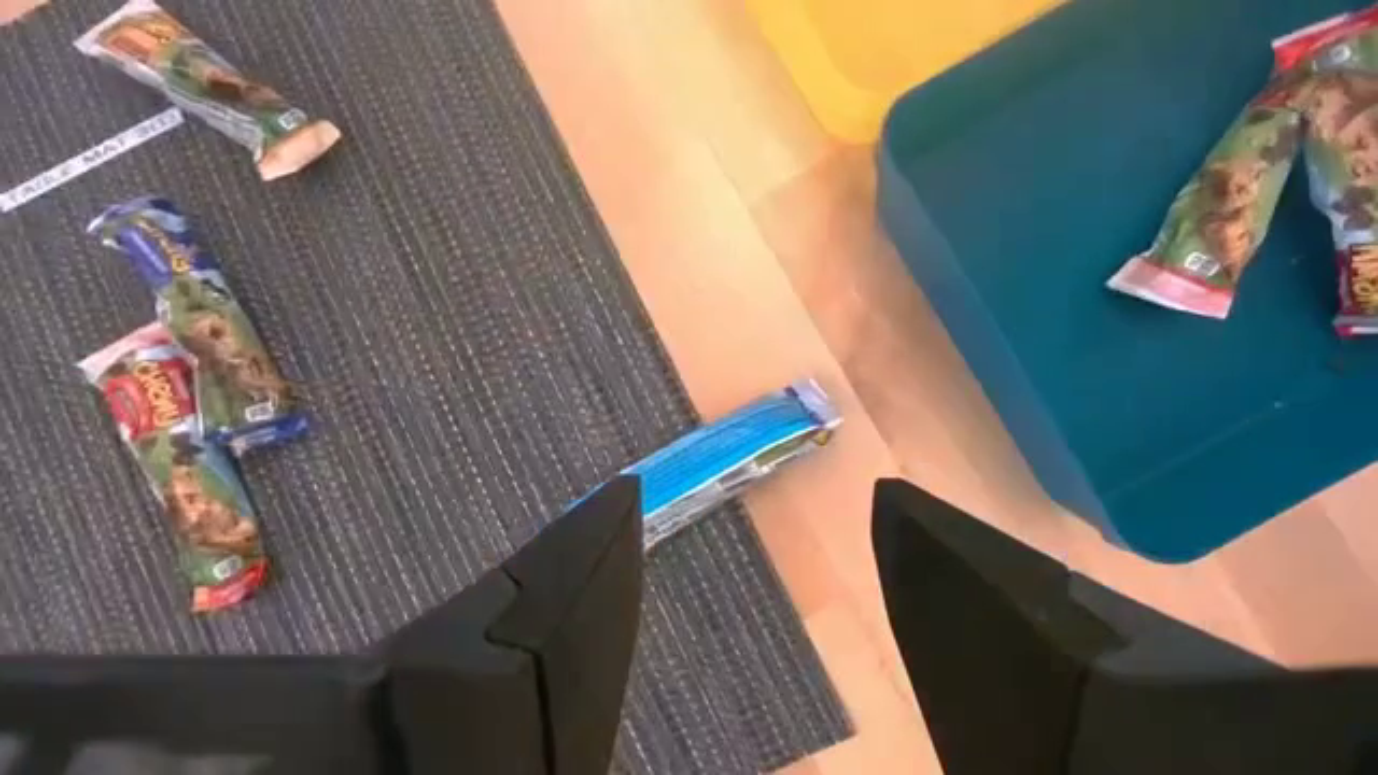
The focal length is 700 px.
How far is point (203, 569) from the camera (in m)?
0.289
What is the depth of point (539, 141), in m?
0.320
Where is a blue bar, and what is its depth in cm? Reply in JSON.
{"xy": [711, 466], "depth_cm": 27.0}
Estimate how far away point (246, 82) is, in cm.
30.9
